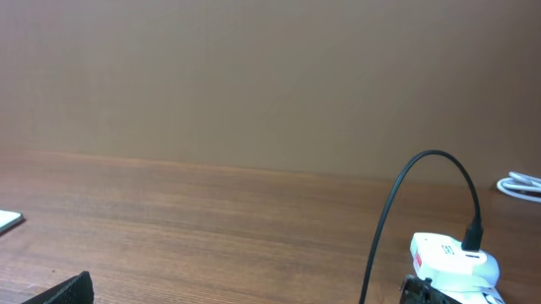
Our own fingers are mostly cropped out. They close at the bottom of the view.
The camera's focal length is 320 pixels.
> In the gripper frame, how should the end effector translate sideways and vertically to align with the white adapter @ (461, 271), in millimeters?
202 millimeters to the right; 135 millimeters down
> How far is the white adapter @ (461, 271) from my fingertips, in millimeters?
293 millimeters
